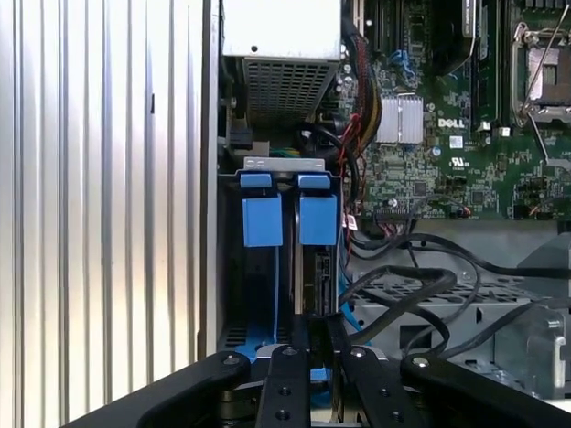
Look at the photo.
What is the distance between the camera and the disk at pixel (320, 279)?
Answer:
20.1 centimetres
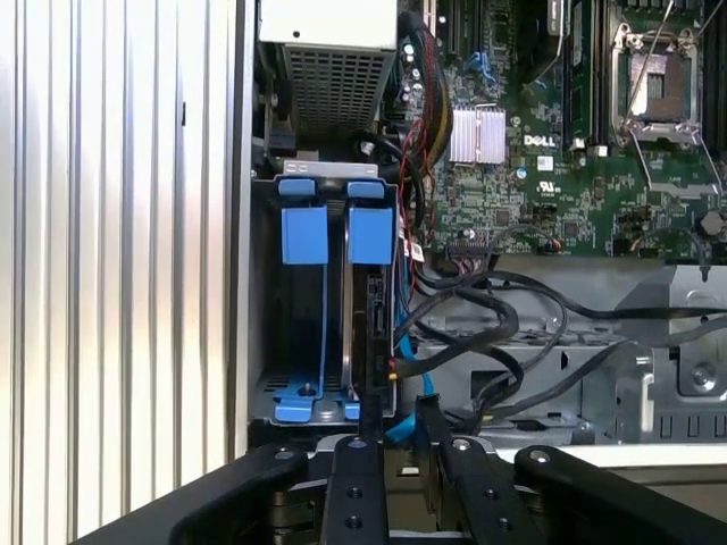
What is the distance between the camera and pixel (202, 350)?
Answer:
35.1 centimetres
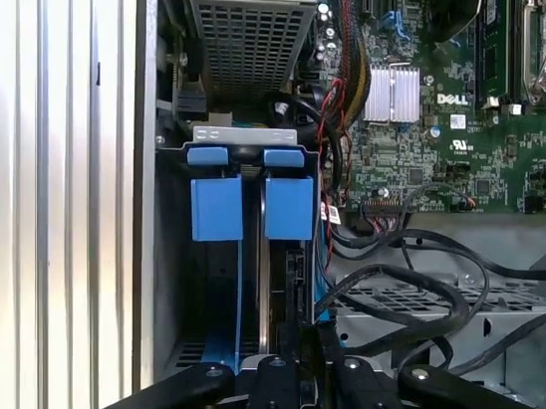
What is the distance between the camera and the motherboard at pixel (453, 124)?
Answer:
32.0 centimetres
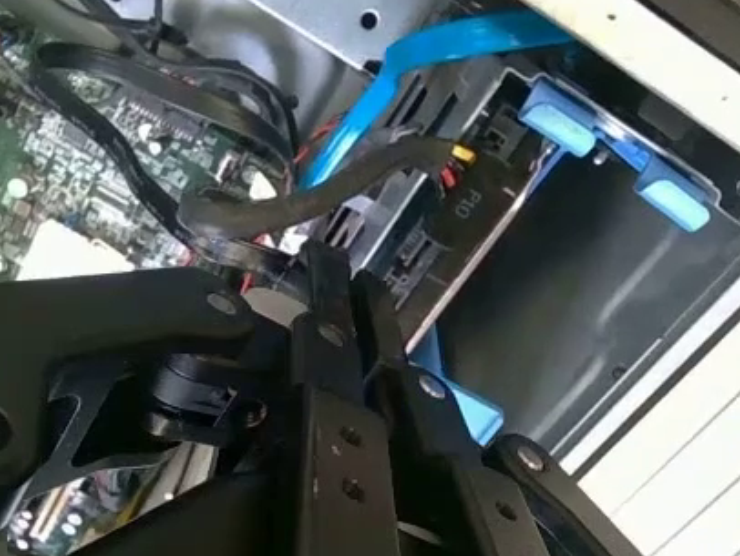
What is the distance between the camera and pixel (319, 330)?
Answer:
12.6 centimetres
